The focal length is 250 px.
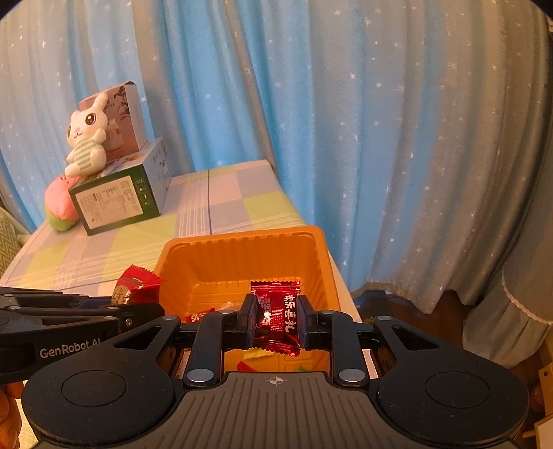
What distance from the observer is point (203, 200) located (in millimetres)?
570

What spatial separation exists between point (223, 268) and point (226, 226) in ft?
0.447

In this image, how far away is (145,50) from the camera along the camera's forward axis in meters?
0.505

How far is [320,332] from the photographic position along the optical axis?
9.4cm

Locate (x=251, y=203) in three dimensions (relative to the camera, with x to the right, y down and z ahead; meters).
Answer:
(-0.049, -0.074, 0.534)

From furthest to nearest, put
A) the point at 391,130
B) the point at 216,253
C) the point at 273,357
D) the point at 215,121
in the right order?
the point at 215,121 > the point at 391,130 > the point at 216,253 > the point at 273,357

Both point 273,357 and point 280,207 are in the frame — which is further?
point 280,207

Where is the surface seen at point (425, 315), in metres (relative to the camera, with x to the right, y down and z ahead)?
(0.736, 0.374, 1.075)

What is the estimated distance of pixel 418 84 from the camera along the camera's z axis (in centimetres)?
57.6

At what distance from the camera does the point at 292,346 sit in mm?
125

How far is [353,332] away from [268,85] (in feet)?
2.419

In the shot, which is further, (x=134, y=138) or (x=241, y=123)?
(x=241, y=123)

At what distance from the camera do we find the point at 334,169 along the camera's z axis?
2.568 ft

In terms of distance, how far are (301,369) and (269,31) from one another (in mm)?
764

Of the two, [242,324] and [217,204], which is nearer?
[242,324]

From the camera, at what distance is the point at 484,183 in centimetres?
63.4

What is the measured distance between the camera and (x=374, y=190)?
84.0cm

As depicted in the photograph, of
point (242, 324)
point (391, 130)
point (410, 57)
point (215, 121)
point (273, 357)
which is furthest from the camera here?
point (215, 121)

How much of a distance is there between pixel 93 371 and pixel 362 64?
780mm

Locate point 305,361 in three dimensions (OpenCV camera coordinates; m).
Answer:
(0.032, 0.132, 0.256)

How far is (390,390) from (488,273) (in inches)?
49.23

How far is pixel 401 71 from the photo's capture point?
0.577 meters

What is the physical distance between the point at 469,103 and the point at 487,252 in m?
0.652
